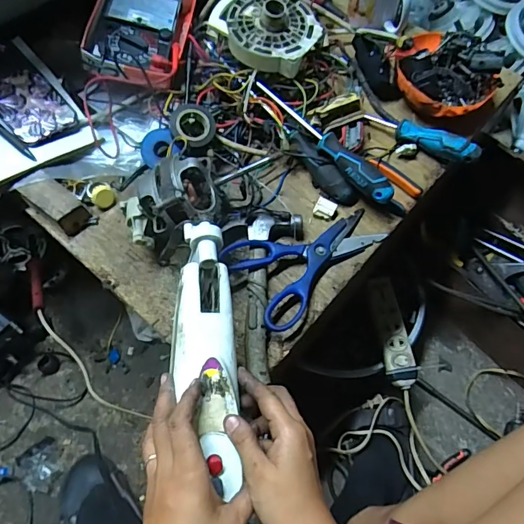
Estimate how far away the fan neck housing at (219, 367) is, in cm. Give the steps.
Opposite edges: (205, 220), (222, 500)
Actual size across the view: about 27.1 cm
Apparent size = sqrt((222 - 205)^2 + (500 - 220)^2) = 281 px
Focal length: about 440 px
Distance from the camera = focal length * actual size / apparent size = 440 * 27.1 / 281 = 42.4 cm
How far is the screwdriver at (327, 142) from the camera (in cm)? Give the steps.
Opposite edges: (256, 81), (391, 201)
Actual size across the view: about 23.4 cm
Apparent size = sqrt((391 - 256)^2 + (201 - 81)^2) = 181 px
Distance from the camera = focal length * actual size / apparent size = 440 * 23.4 / 181 = 56.9 cm
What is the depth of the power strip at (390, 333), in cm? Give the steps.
Opposite edges: (373, 279), (408, 389)
Actual size across the view: about 18.8 cm
Apparent size = sqrt((408 - 373)^2 + (389 - 279)^2) = 115 px
Distance from the camera = focal length * actual size / apparent size = 440 * 18.8 / 115 = 71.9 cm
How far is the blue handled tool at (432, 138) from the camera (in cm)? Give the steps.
Opposite edges: (394, 128), (479, 157)
Actual size across the view: about 12.2 cm
Apparent size = sqrt((479 - 394)^2 + (157 - 128)^2) = 90 px
Distance from the camera = focal length * actual size / apparent size = 440 * 12.2 / 90 = 59.6 cm
